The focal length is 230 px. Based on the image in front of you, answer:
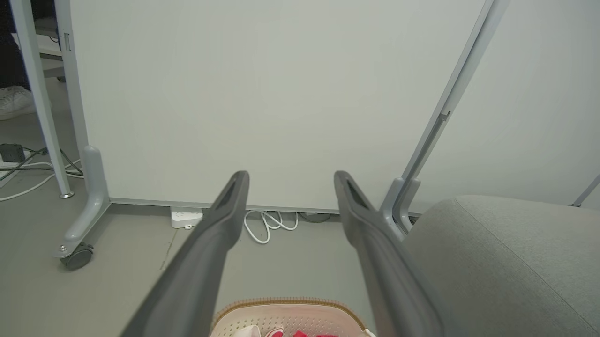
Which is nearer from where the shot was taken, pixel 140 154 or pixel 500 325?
pixel 500 325

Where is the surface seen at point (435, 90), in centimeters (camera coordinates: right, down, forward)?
(41.5, -21.5, 68.9)

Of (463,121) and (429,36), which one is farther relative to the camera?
(463,121)

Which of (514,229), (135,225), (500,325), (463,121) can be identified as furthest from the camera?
(463,121)

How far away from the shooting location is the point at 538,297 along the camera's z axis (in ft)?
1.16

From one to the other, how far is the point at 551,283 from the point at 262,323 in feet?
1.69

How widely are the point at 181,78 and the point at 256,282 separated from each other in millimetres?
560

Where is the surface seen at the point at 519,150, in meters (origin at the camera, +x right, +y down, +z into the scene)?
(0.873, -0.042, 0.878)

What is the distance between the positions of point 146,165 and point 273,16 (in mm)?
518

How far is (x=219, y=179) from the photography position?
70.0 centimetres

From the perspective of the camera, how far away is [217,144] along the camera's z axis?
64.5 centimetres

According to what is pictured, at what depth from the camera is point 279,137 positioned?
67.1cm

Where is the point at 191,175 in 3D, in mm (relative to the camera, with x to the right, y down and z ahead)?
(-317, 42, 675)

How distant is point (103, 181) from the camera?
2.074 feet

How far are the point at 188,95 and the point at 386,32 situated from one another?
52.9 cm

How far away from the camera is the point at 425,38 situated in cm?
60.9

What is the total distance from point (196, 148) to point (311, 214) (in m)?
0.50

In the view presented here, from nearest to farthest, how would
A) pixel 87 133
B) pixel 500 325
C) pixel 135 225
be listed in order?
pixel 500 325 < pixel 87 133 < pixel 135 225

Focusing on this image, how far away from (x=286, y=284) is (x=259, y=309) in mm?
220

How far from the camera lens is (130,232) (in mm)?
665

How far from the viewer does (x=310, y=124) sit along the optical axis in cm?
66.8

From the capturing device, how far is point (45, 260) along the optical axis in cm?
53.2
